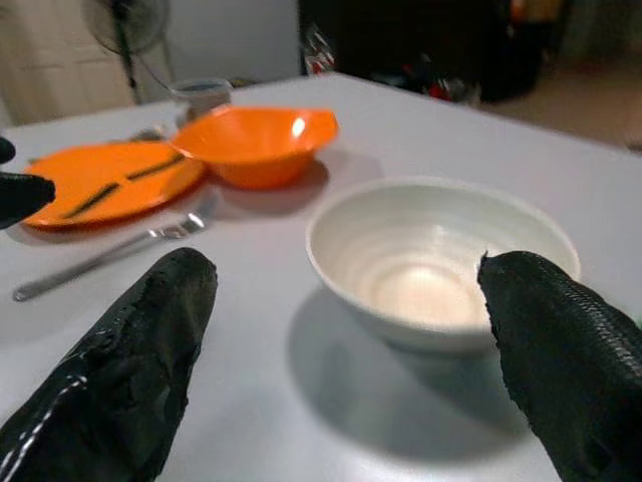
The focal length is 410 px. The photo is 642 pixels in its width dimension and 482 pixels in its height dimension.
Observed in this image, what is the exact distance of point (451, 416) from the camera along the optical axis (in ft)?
0.719

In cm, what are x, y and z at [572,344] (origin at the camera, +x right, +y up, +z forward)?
(4.1, -1.8, 6.5)

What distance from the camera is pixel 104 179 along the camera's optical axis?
48.4 cm

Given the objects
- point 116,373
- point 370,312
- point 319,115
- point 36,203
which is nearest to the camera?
point 116,373

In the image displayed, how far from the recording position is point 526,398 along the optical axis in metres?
0.080

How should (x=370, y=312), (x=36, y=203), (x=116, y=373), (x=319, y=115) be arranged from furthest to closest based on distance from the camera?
1. (x=319, y=115)
2. (x=36, y=203)
3. (x=370, y=312)
4. (x=116, y=373)

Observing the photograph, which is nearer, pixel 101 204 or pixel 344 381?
pixel 344 381

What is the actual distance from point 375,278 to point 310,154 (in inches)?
6.61

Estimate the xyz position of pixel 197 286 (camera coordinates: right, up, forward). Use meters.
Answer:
(-0.027, -0.011, 0.089)

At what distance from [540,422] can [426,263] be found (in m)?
0.234

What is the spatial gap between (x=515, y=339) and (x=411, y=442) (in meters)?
0.152

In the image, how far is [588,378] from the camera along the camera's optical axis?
6.2 centimetres

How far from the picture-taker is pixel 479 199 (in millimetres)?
295

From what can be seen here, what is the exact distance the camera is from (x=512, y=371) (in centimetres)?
8.5

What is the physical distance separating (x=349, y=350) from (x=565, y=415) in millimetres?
197

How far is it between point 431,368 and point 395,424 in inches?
1.76

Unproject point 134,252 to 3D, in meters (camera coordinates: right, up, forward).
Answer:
(-0.165, -0.014, 0.360)

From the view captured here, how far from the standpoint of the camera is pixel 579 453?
0.213 ft

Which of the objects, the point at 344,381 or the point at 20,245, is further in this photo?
the point at 20,245

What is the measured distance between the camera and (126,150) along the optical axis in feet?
1.773

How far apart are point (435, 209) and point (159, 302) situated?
0.267 meters

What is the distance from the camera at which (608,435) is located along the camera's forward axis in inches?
2.29

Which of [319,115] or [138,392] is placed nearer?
[138,392]
